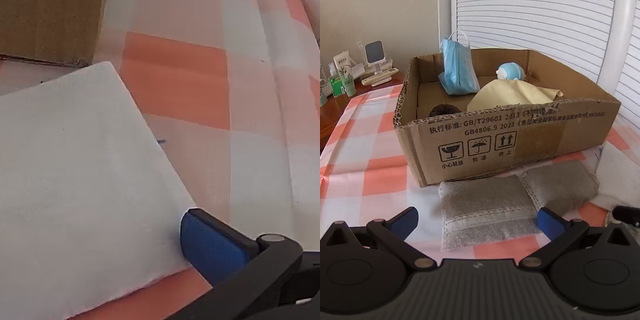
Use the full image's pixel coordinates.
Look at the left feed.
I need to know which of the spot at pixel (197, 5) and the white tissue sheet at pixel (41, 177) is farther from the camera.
The spot at pixel (197, 5)

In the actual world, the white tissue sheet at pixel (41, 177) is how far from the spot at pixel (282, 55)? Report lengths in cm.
16.2 centimetres

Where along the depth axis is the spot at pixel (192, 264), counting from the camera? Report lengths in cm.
14.0 centimetres

